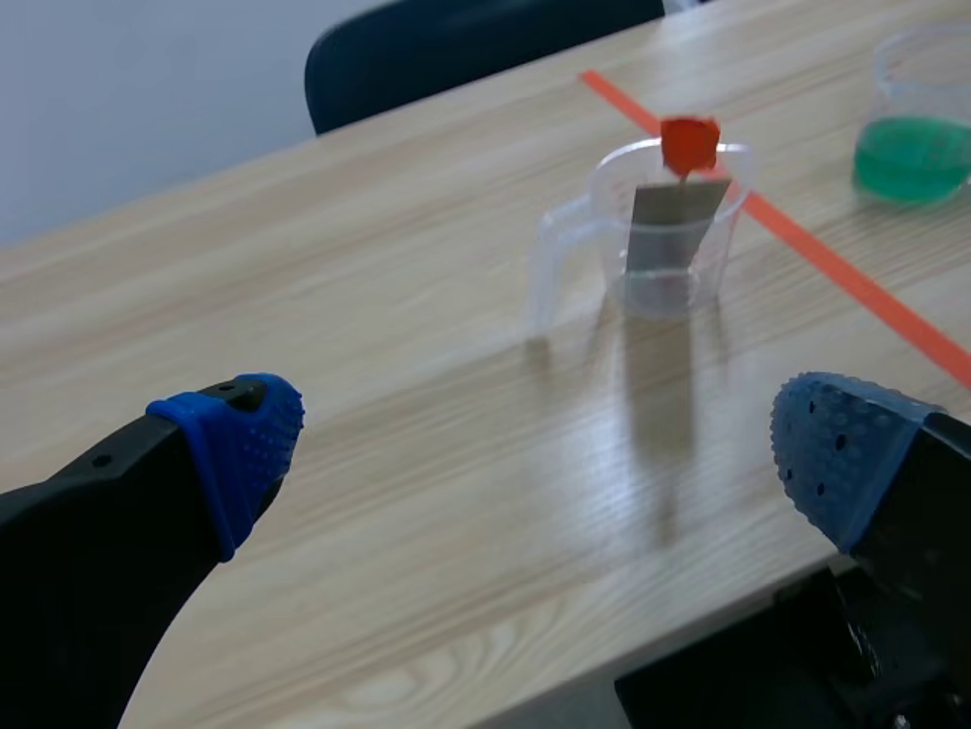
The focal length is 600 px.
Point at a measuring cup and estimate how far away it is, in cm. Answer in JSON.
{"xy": [675, 277], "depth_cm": 35.1}
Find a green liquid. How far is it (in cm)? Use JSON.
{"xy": [912, 158], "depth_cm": 40.2}
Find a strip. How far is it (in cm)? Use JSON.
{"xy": [938, 348], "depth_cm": 34.0}
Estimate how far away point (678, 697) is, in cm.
45.3
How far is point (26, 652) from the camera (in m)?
0.061
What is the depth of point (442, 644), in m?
0.283
